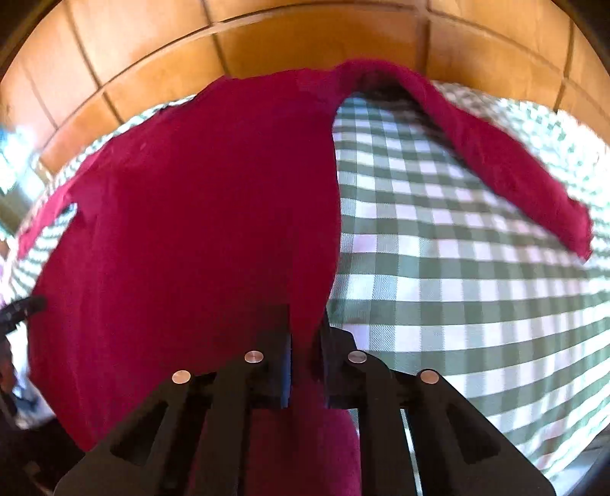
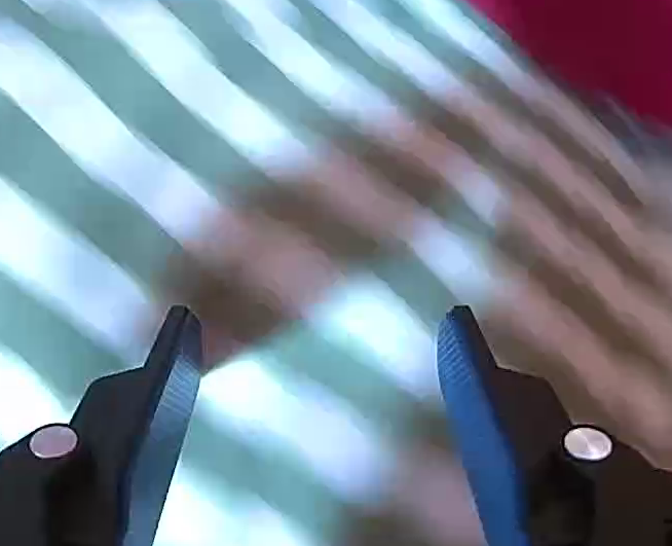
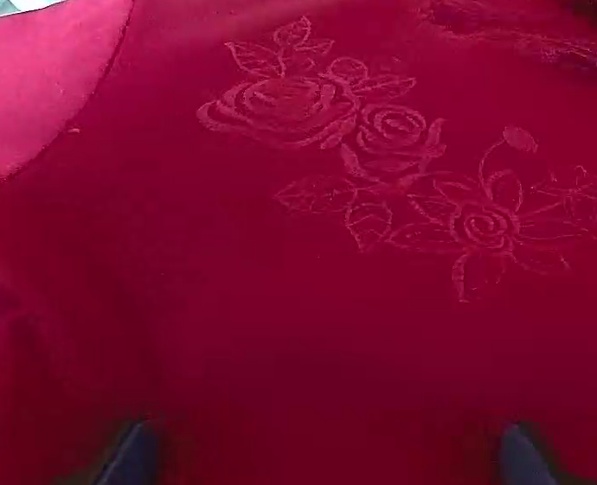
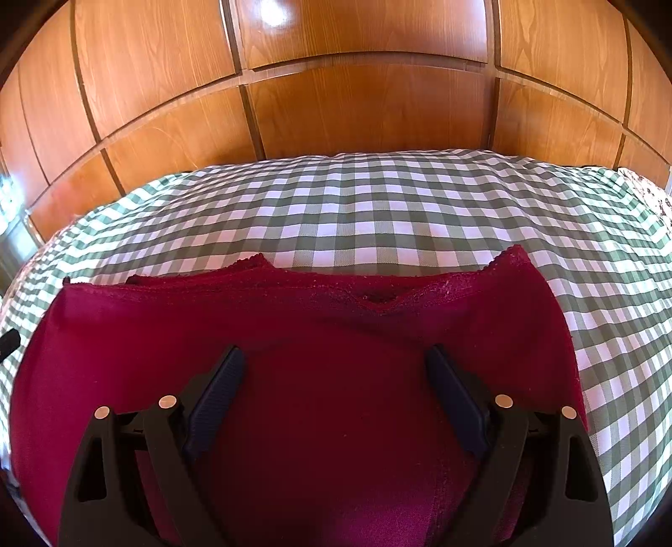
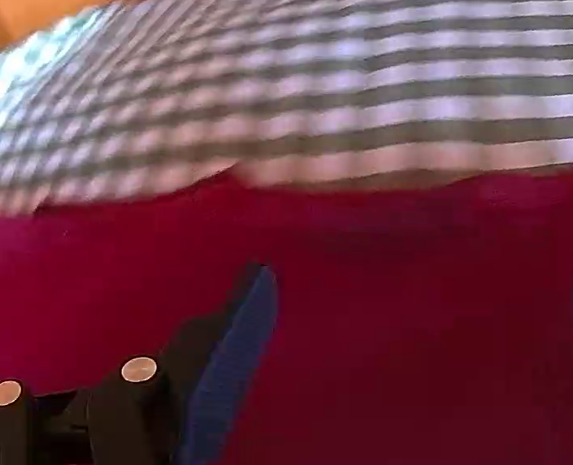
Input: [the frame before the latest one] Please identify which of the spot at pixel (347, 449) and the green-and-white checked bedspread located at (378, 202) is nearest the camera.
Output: The spot at pixel (347, 449) sits closer.
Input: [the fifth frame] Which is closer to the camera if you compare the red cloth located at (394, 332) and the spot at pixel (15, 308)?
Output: Should be the red cloth located at (394, 332).
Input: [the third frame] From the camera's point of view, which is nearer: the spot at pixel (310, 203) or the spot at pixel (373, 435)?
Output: Pretty sure it's the spot at pixel (373, 435).
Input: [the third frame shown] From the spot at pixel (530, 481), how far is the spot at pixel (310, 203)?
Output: Estimated: 85 millimetres.
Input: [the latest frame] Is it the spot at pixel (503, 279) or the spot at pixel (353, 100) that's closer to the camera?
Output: Closer: the spot at pixel (503, 279)
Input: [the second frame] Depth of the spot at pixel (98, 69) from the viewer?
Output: Depth: 137 millimetres.
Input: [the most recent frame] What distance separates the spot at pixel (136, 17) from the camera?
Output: Its depth is about 425 millimetres.
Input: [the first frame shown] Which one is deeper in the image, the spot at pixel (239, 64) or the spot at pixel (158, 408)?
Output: The spot at pixel (239, 64) is deeper.
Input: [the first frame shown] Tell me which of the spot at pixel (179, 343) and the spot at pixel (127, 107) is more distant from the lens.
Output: The spot at pixel (127, 107) is the more distant one.
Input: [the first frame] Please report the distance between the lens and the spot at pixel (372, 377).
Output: 69 millimetres or so.
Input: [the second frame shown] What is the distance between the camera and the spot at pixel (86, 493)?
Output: It's about 70 millimetres away.
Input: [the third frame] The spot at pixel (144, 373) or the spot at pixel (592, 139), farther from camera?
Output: Probably the spot at pixel (592, 139).
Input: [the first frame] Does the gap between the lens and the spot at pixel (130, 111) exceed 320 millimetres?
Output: yes
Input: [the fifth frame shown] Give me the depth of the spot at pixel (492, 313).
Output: About 159 millimetres.
